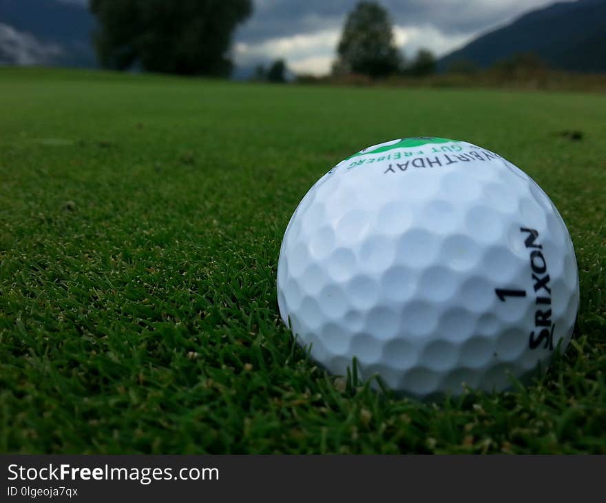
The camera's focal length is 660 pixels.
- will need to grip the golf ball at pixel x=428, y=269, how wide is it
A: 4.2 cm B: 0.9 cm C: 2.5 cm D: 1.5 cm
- A
